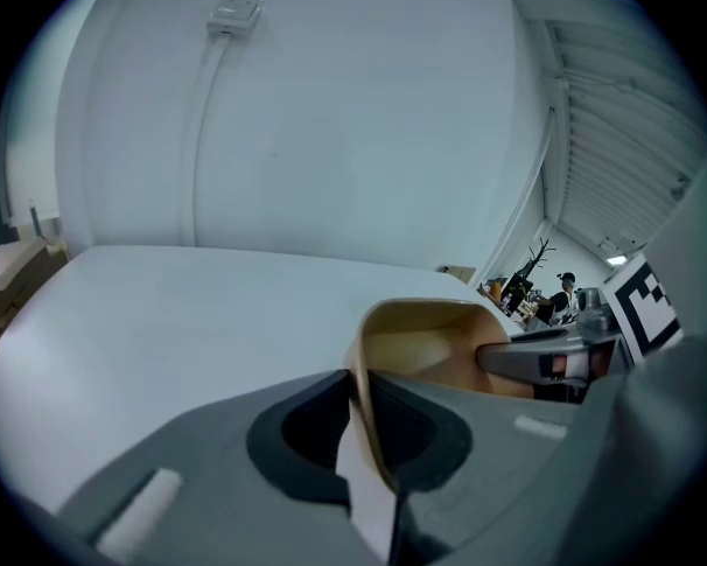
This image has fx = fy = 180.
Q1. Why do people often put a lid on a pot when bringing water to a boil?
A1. A lid traps heat and steam, so the water boils sooner.

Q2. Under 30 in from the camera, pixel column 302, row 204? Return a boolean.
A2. true

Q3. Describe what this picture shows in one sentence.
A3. A wide-angle gripper camera view shows dark-tipped jaws holding the edge of a tan, open container over a white surface, with a white wall behind and a cluttered room in the distance.

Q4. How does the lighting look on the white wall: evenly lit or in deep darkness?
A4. Evenly lit

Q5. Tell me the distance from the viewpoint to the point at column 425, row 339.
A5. about 6.1 in

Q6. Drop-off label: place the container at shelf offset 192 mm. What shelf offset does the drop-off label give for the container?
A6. The label gives a shelf offset of 192 mm.

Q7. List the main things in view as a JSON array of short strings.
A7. ["gripper jaws", "tan open container", "white tabletop", "white wall", "wall-mounted box with conduit", "black-and-white marker", "person in the background"]

